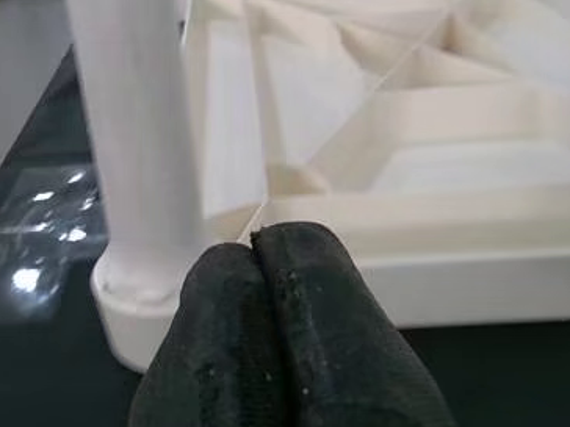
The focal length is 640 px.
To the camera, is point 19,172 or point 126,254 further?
point 19,172

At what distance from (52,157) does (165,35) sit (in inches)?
9.30

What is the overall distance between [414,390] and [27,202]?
32.7 centimetres

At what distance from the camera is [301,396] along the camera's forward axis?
2.58 inches

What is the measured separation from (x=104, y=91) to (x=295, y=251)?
4.81 inches

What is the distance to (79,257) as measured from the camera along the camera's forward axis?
0.31 metres

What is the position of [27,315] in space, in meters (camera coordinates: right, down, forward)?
(-0.113, 0.045, 0.273)

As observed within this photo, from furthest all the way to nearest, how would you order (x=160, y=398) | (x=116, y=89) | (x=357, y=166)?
1. (x=357, y=166)
2. (x=116, y=89)
3. (x=160, y=398)

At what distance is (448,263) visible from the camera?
23.4 cm

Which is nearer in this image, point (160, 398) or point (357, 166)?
point (160, 398)

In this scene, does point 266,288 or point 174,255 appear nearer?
point 266,288

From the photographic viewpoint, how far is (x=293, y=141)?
0.38 m

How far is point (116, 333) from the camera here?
22.8 cm

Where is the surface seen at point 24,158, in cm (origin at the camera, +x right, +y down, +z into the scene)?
(-16.6, -3.5, 39.4)

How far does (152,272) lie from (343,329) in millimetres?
156

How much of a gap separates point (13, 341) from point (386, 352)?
231 millimetres

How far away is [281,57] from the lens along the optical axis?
1.677 ft

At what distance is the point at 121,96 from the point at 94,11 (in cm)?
2.6

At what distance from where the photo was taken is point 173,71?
19.4 centimetres

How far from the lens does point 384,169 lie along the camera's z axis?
36.3 centimetres

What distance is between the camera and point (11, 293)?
11.23 inches

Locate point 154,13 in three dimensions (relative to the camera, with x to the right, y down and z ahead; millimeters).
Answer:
(-38, -58, 181)

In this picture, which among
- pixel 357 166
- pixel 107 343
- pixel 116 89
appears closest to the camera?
pixel 116 89
